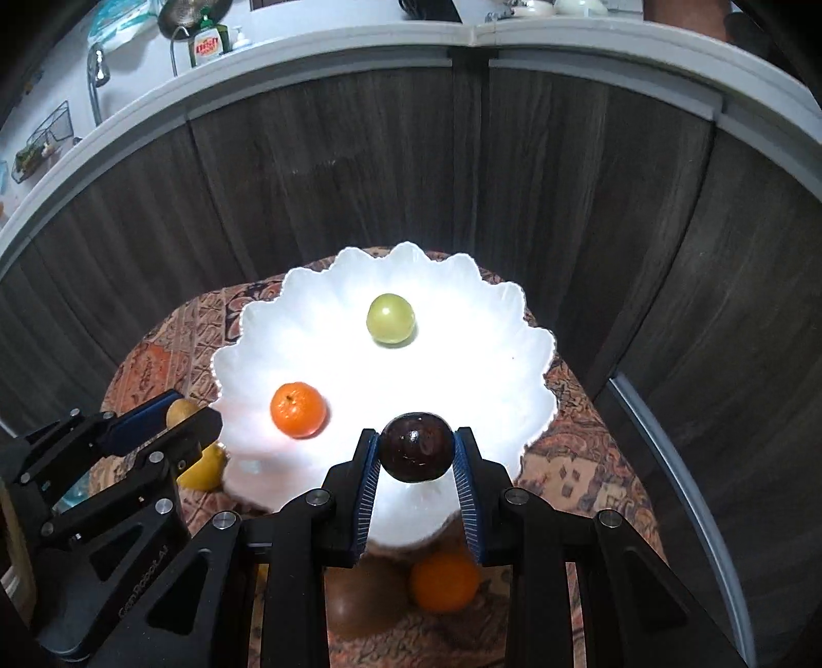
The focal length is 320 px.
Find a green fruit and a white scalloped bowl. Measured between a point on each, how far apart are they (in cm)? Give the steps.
Green fruit: at (391, 319), depth ~ 29.1 cm
White scalloped bowl: at (463, 370), depth ~ 29.3 cm
Gap across the image ~ 8.2 cm
Depth gap = 29.3 - 29.1 = 0.2 cm
Straight-line distance = sqrt(gap across the image**2 + depth gap**2) = sqrt(8.2**2 + 0.2**2) = 8.2 cm
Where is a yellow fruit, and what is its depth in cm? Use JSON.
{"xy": [206, 470], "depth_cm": 20.7}
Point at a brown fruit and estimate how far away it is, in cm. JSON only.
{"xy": [360, 596], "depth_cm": 14.5}
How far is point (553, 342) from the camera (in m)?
0.23
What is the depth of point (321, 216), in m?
0.47
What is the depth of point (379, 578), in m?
0.16
